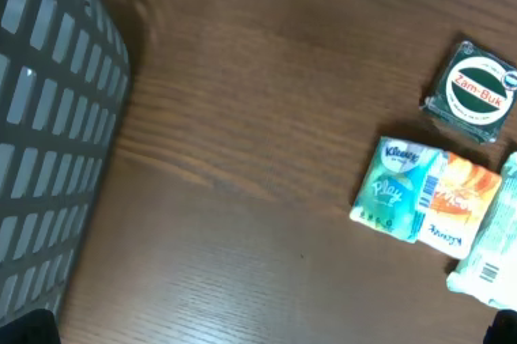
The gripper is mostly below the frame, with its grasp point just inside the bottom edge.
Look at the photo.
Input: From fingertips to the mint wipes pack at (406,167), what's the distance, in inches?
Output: 10.7 inches
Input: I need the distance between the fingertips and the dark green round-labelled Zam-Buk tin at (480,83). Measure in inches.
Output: 13.2 inches
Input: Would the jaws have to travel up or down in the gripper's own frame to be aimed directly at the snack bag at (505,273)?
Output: down
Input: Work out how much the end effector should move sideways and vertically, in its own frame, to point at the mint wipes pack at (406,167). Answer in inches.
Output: right: 4.2 inches, down: 2.7 inches
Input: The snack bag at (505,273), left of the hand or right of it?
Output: right
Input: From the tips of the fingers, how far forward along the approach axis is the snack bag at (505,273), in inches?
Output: 8.3 inches
